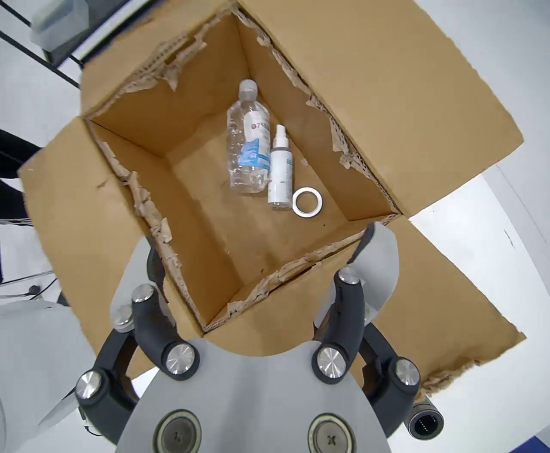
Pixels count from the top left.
Scanning the photo from right to left, which object comes up first: the white spray bottle located at x=280, y=171 or the dark short cylinder located at x=422, y=420?
=> the dark short cylinder
To help a person at the camera spot the dark short cylinder located at x=422, y=420, should I tell them it's right or left of the white spray bottle located at x=280, y=171?
=> right
